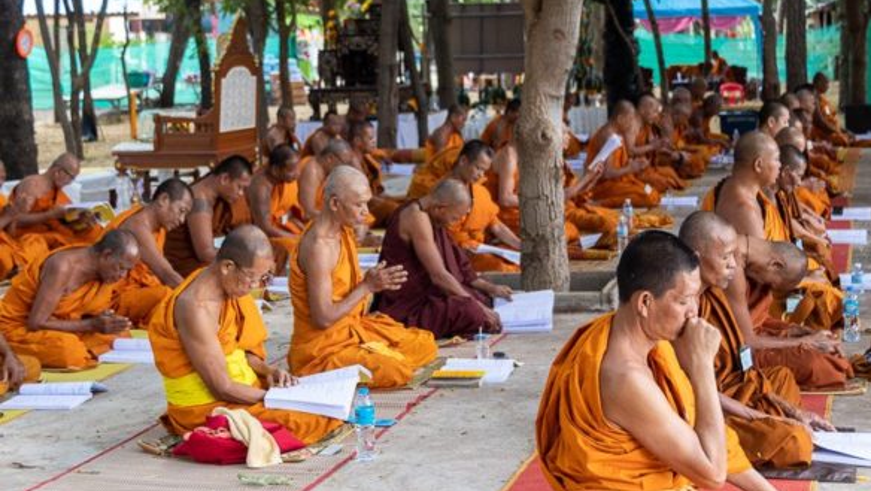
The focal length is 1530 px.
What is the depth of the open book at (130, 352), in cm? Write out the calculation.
Endpoints: (100, 356), (153, 358)
Real size ≈ 32.9 cm
Size in the image = sqrt((153 - 100)^2 + (358 - 356)^2) = 53 px
Depth = focal length * real size / size in the image = 1530 * 32.9 / 53 = 949.8 cm
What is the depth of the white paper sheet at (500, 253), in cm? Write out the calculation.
Endpoints: (476, 247), (520, 260)
Real size ≈ 35.8 cm
Size in the image = sqrt((520 - 476)^2 + (260 - 247)^2) = 46 px
Depth = focal length * real size / size in the image = 1530 * 35.8 / 46 = 1190.7 cm
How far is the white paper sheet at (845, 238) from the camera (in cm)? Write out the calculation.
Endpoints: (828, 236), (868, 236)
Real size ≈ 33.5 cm
Size in the image = 868 - 828 = 40 px
Depth = focal length * real size / size in the image = 1530 * 33.5 / 40 = 1281.4 cm
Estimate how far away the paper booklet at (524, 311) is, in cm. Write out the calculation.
Endpoints: (493, 309), (554, 309)
Real size ≈ 38.8 cm
Size in the image = 554 - 493 = 61 px
Depth = focal length * real size / size in the image = 1530 * 38.8 / 61 = 973.2 cm
